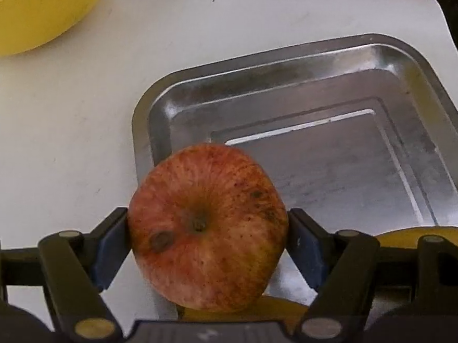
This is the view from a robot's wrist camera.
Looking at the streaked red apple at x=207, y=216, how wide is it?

5.5 centimeters

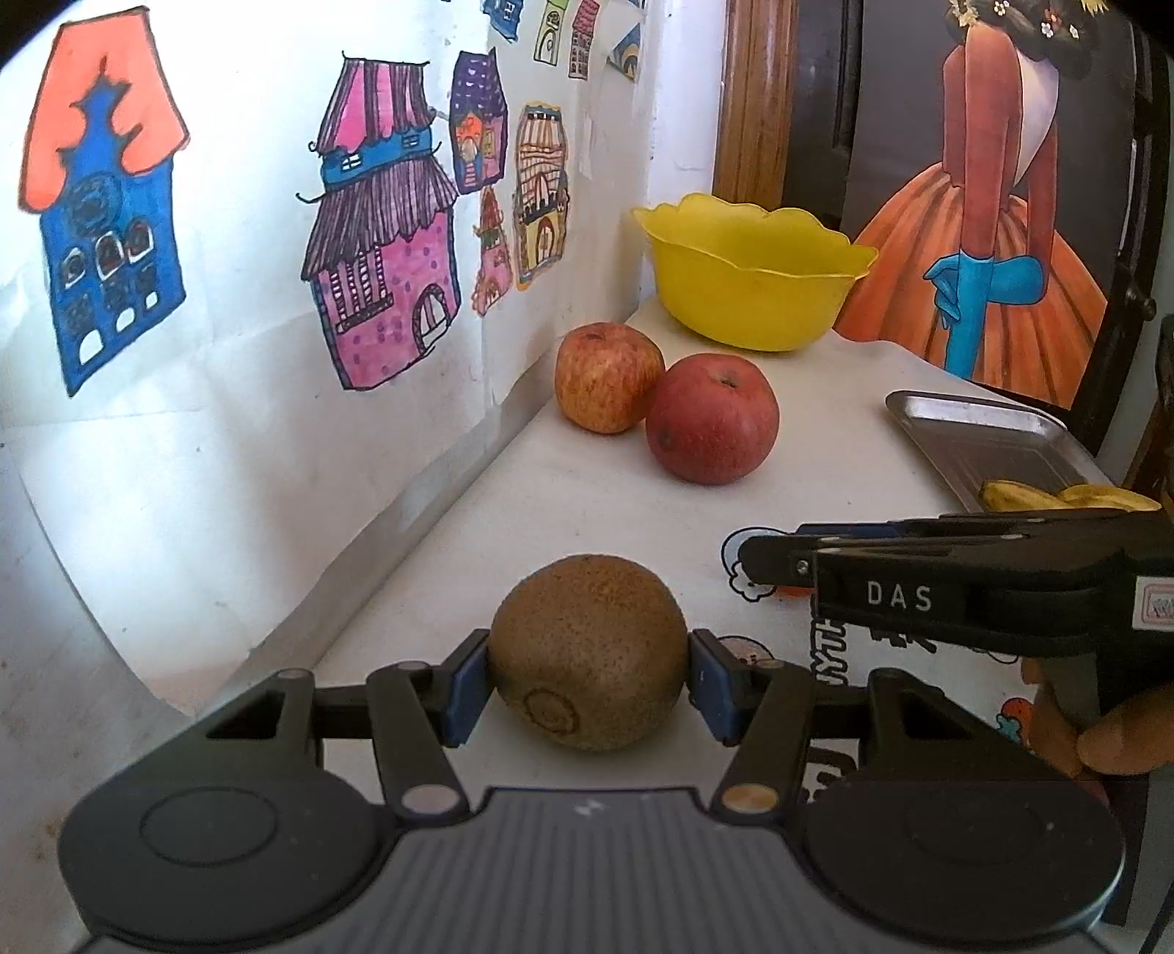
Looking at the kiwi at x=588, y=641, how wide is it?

5.1 centimeters

